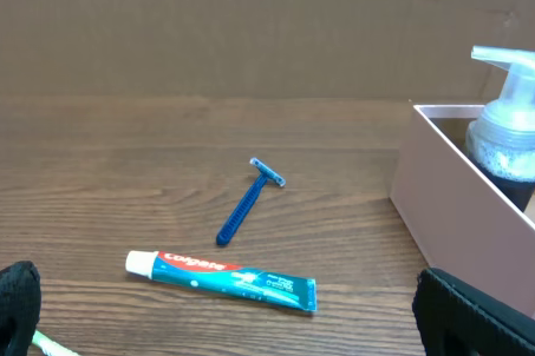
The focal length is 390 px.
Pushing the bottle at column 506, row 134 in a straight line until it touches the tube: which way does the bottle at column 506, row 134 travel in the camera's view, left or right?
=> Left.
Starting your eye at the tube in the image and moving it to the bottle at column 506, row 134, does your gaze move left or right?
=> Right.
